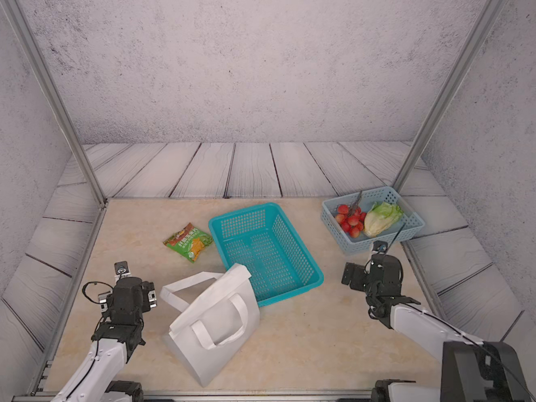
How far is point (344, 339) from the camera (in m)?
0.882
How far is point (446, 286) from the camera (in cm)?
95.7
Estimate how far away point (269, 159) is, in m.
1.130
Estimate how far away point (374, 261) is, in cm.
72.8
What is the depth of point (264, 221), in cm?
111.0
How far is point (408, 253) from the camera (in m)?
1.095
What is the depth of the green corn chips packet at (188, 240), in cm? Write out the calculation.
Opposite edges: (178, 252), (199, 229)
True size ≈ 11.0 cm
Size in the image = √((199 - 178)² + (252 - 229)²) = 31 px
Focal length ≈ 310 px
Distance from the camera = focal length × true size / size in the image = 310 × 11.0 / 31 = 110.0 cm
